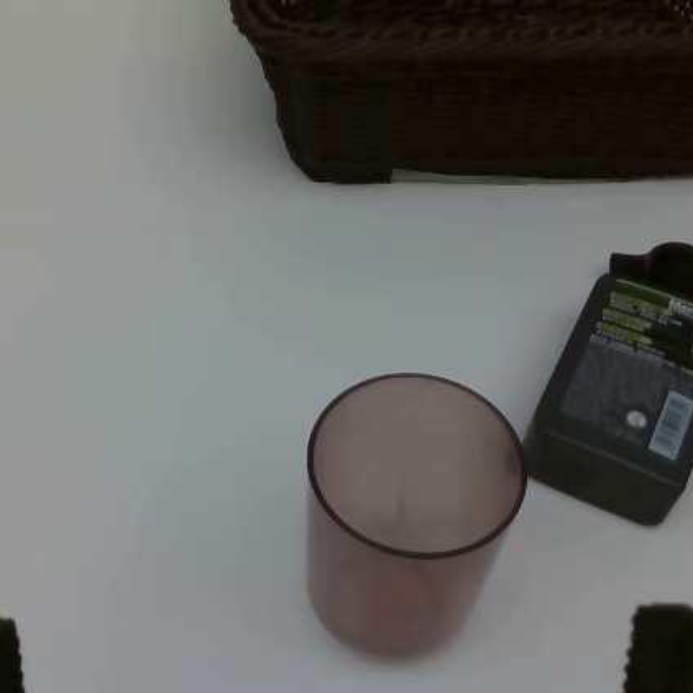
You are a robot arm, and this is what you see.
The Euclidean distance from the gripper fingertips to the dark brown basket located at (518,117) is 392 millimeters.
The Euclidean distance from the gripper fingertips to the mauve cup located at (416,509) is 245 millimeters.
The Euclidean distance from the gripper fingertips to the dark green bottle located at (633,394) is 304 millimeters.
